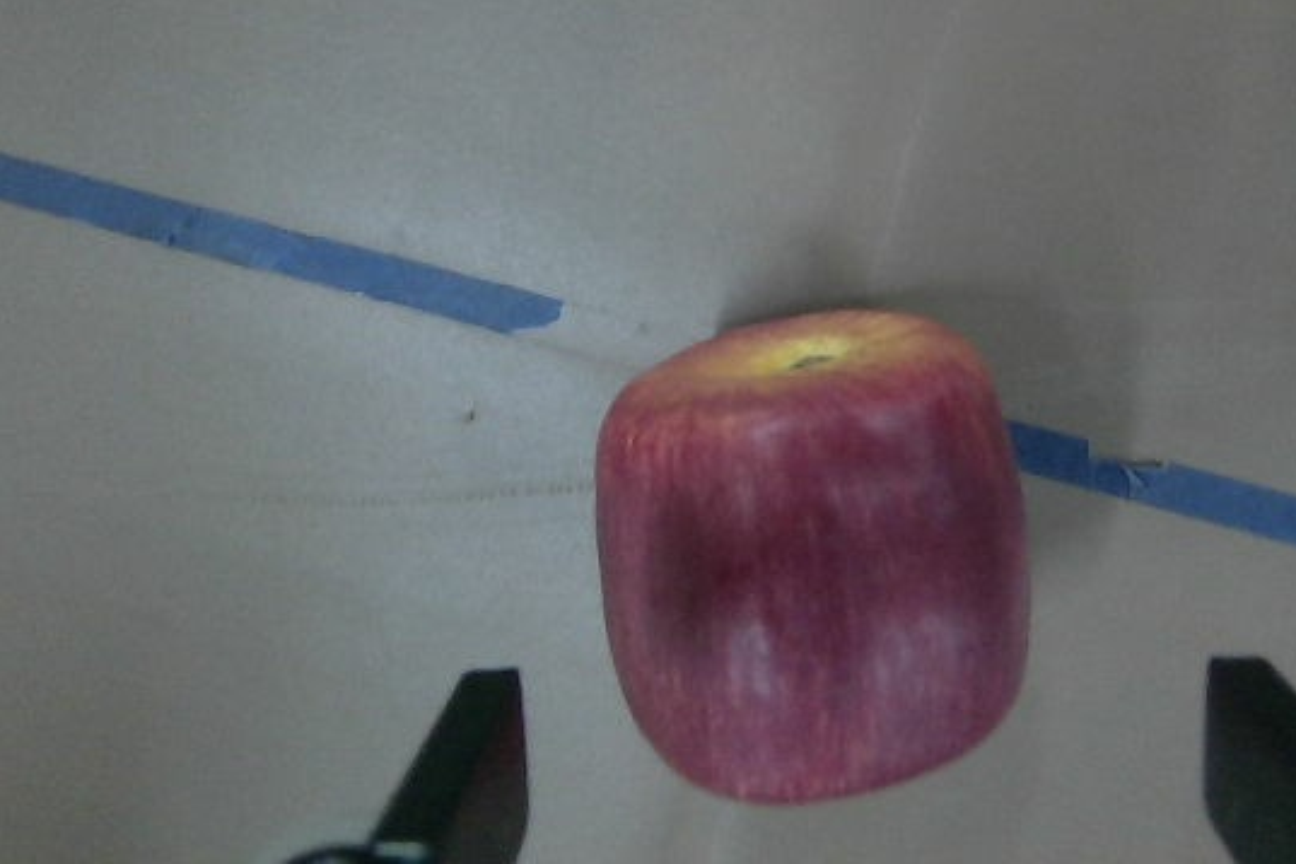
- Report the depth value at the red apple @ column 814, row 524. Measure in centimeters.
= 16.1
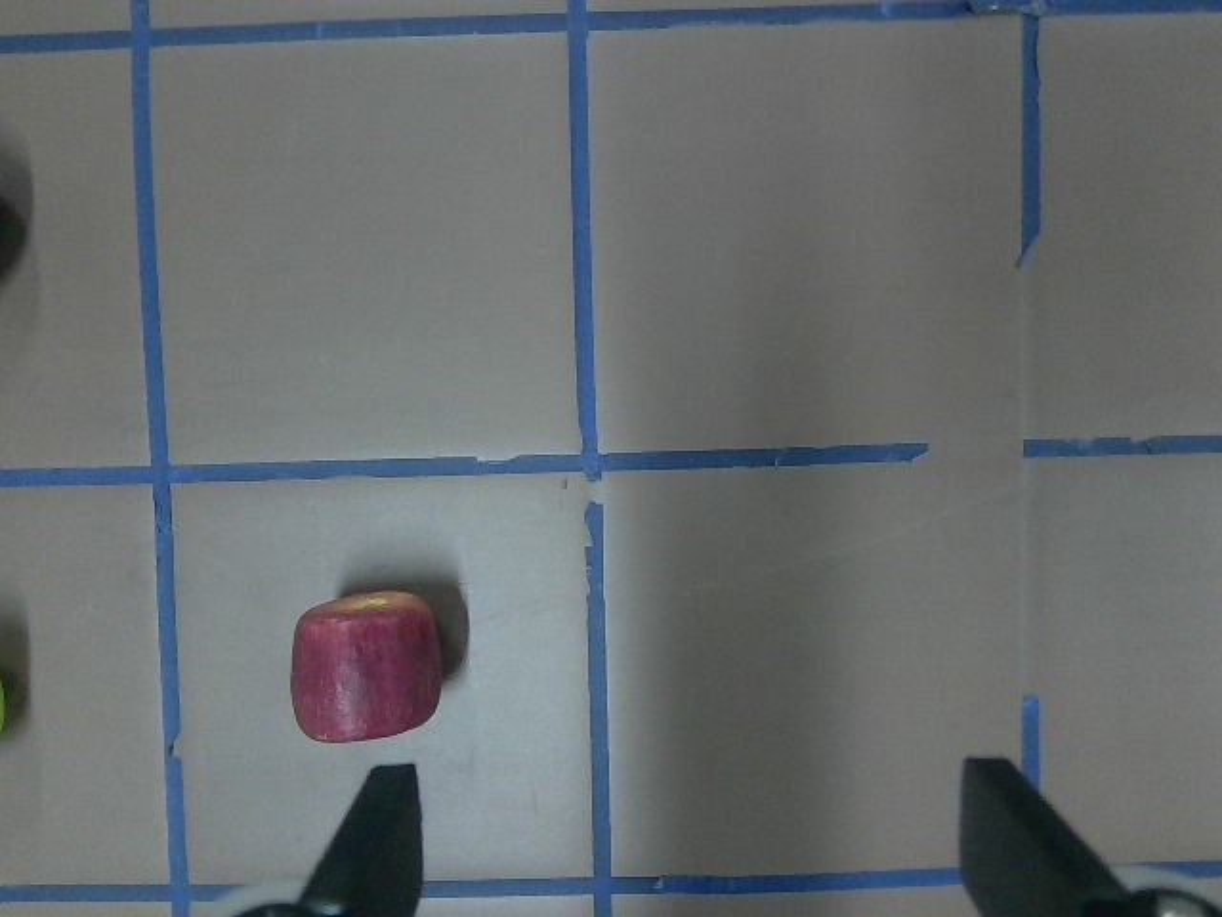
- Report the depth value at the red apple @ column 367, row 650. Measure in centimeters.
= 43.8
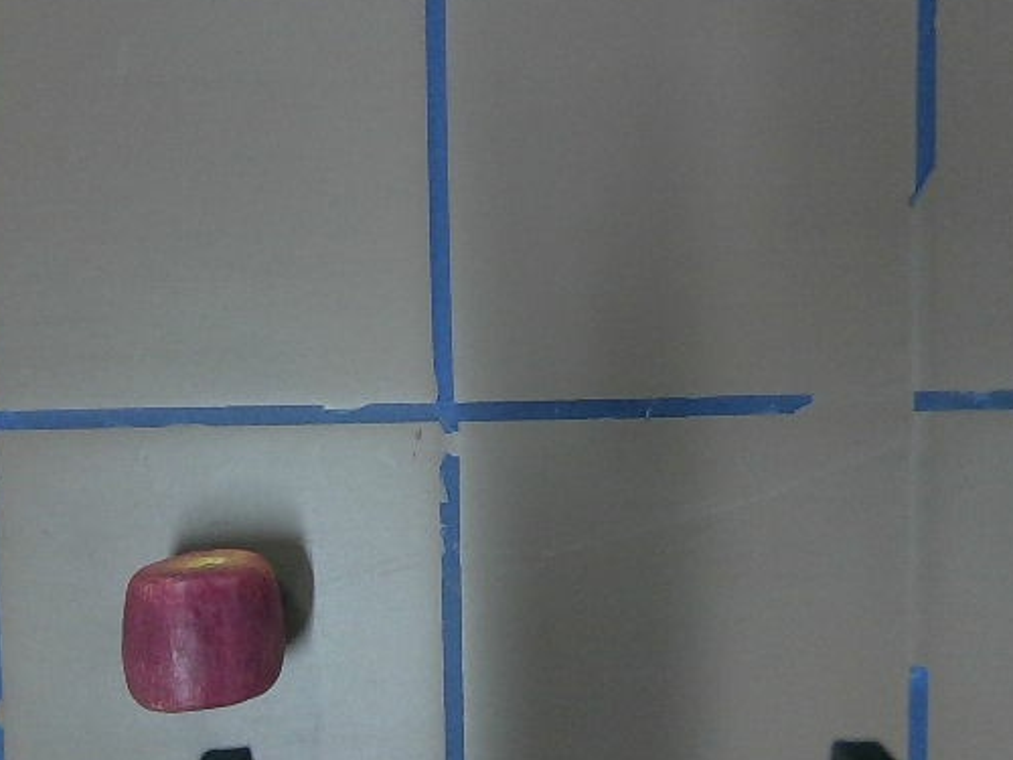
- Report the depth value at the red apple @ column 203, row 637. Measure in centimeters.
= 42.9
